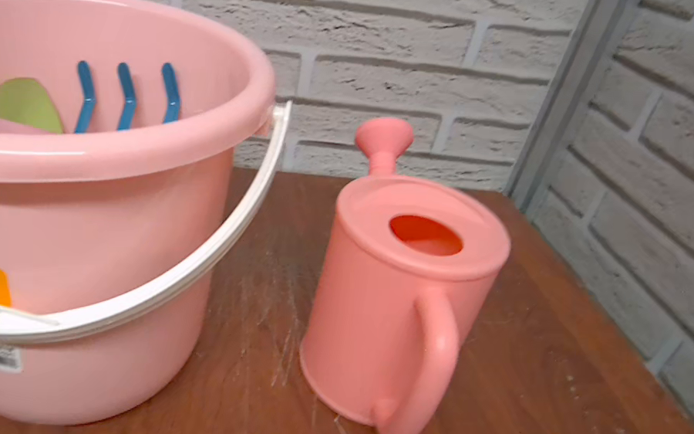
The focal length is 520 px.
<question>Compared with the spot at pixel x=365, y=209, is the spot at pixel x=502, y=15 closer to the camera?
1: Yes
2: No</question>
<answer>2</answer>
<question>Compared with the spot at pixel x=532, y=376, is the spot at pixel x=609, y=213 closer to the camera?
1: Yes
2: No</question>
<answer>2</answer>
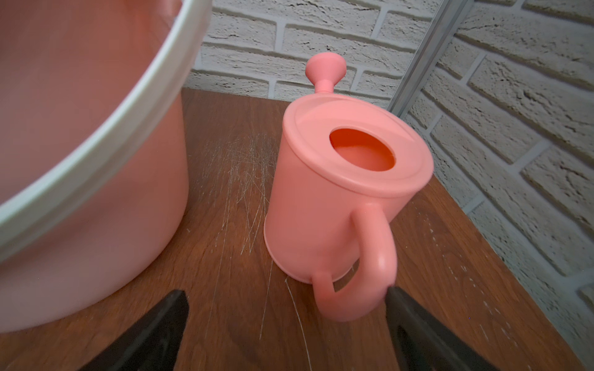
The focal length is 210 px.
<question>Compared with the spot at pixel x=520, y=160, is the spot at pixel x=467, y=177 closer to the camera?
1: No
2: Yes</question>
<answer>1</answer>
<question>Compared with the spot at pixel x=313, y=76, is the spot at pixel x=220, y=134 closer to the camera?
1: Yes
2: No</question>
<answer>2</answer>
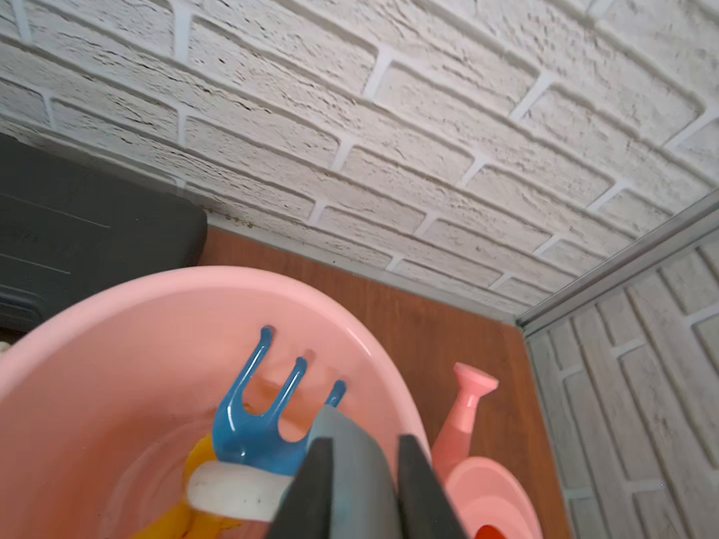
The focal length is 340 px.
<question>Compared with the spot at pixel x=486, y=70, is the spot at pixel x=579, y=192 closer to the camera?
1: No
2: Yes</question>
<answer>1</answer>
<question>Compared with the spot at pixel x=470, y=462, is the spot at pixel x=300, y=51 closer to the camera?
1: No
2: Yes</question>
<answer>1</answer>
